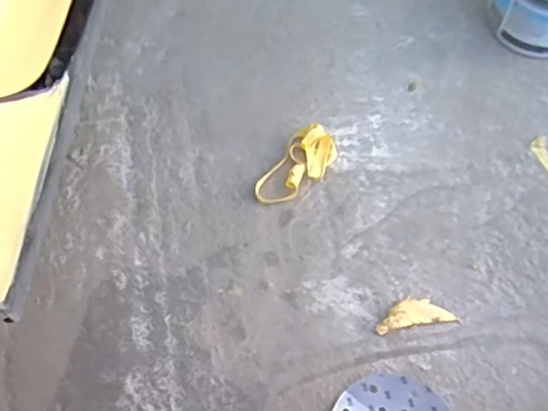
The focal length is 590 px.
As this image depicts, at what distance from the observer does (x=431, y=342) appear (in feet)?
2.239

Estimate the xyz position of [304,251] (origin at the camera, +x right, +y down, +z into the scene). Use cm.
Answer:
(3.8, 6.0, 73.9)

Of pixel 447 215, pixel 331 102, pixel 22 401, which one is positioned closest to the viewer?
pixel 22 401

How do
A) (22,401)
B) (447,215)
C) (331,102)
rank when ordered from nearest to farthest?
(22,401) < (447,215) < (331,102)

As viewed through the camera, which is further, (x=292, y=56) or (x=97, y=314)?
(x=292, y=56)

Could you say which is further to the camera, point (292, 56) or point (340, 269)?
point (292, 56)

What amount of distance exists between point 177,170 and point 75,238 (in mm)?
160

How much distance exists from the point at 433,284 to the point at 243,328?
0.774 feet

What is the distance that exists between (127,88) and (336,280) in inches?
15.90

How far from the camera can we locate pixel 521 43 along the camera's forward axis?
0.833 m

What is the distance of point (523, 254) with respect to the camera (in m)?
0.721

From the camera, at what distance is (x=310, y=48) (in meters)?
0.877

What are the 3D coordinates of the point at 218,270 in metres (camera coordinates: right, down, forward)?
(-0.070, 0.083, 0.733)

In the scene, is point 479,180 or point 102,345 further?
point 479,180

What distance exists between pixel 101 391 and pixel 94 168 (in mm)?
301

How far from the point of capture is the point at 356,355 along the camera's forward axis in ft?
2.235

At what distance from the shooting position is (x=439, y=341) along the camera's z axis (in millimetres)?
682

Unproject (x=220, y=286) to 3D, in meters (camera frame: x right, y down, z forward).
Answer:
(-0.066, 0.101, 0.723)

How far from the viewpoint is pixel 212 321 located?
27.79 inches

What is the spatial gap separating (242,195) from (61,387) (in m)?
0.326

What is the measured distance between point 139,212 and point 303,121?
24.9cm

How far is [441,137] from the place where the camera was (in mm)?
803

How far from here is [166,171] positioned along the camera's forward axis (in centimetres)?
80.1
